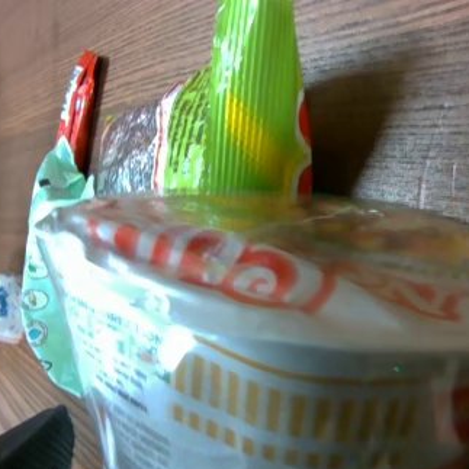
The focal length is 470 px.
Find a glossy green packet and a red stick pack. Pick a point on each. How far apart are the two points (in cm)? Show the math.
Glossy green packet: pixel (217, 140), depth ≈ 12.4 cm
Red stick pack: pixel (82, 89), depth ≈ 27.4 cm
Offset in the image plane ≈ 11.9 cm
Depth offset = 27.4 - 12.4 = 15.0 cm
Distance = √(offset in the image plane² + depth offset²) = √(11.9² + 15.0²) = 19.1 cm
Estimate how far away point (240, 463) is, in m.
0.06
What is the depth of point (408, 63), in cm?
13.4
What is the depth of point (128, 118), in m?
0.19
